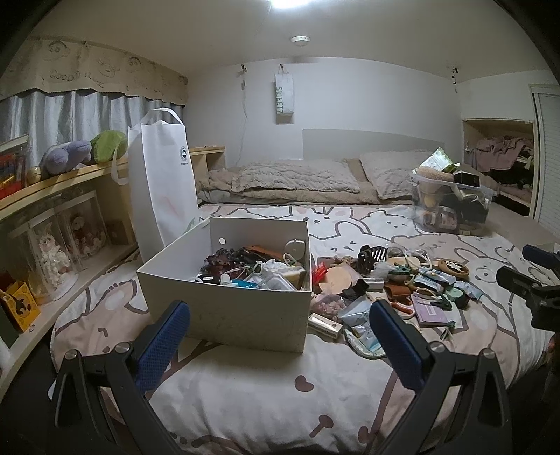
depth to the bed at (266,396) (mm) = 217
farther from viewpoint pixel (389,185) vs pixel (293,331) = pixel (389,185)
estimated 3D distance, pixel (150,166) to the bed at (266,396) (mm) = 520
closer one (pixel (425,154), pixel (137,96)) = pixel (137,96)
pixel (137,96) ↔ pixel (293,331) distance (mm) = 1316
